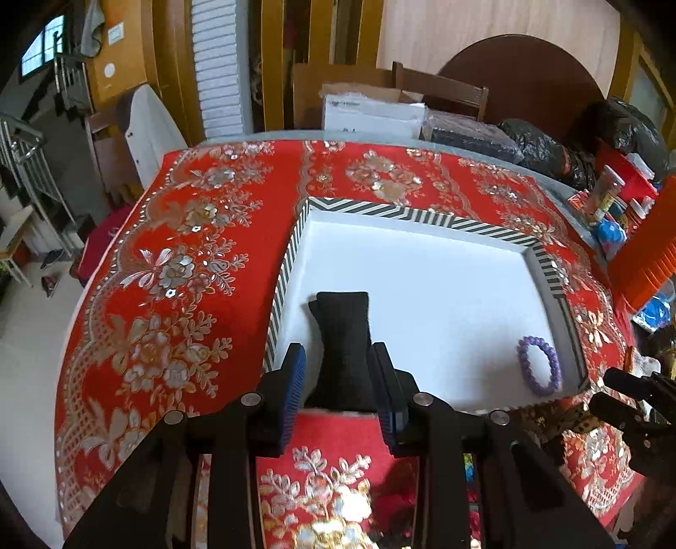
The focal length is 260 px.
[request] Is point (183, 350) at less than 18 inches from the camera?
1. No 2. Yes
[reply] 2.
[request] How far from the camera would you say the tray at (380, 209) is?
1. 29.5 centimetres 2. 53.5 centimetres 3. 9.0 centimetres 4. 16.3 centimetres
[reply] 1.
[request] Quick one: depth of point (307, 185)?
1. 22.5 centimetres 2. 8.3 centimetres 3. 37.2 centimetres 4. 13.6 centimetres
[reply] 3.
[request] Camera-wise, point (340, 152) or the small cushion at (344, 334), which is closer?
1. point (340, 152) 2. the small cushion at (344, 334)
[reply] 2.
